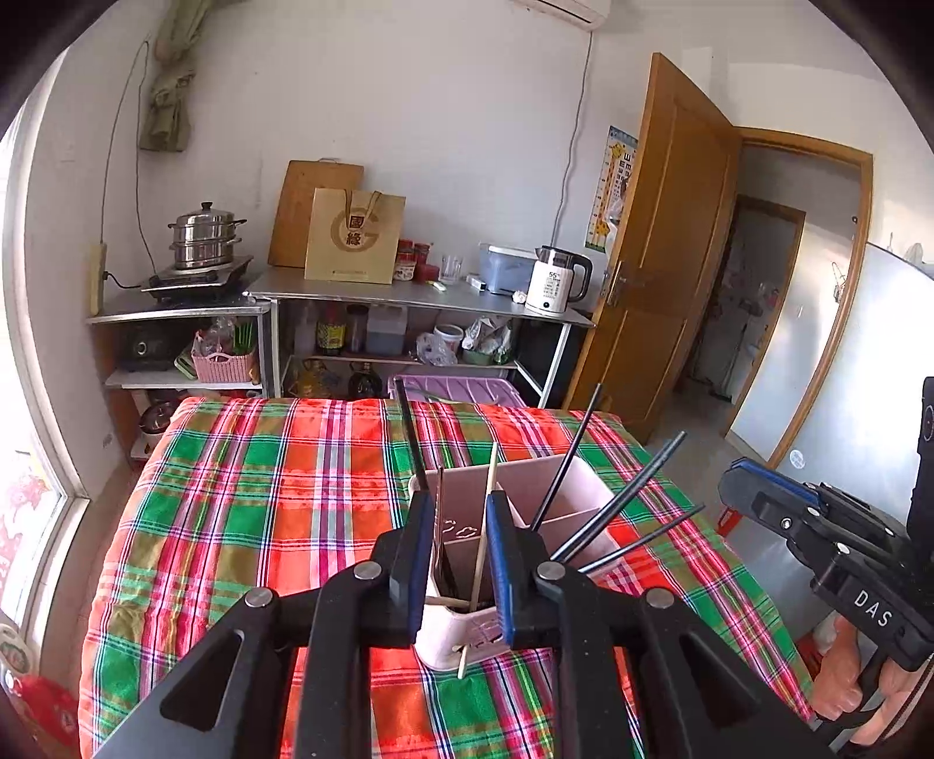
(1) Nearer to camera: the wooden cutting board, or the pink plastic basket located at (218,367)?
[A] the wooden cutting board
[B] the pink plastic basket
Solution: [B]
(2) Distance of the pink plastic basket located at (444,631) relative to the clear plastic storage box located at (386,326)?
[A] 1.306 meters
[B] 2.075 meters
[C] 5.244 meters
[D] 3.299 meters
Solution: [A]
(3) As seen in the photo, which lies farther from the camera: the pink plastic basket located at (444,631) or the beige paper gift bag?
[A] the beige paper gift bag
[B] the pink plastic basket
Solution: [A]
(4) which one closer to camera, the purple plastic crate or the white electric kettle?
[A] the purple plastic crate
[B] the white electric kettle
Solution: [B]
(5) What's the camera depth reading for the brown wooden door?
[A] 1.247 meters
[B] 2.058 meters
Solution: [A]
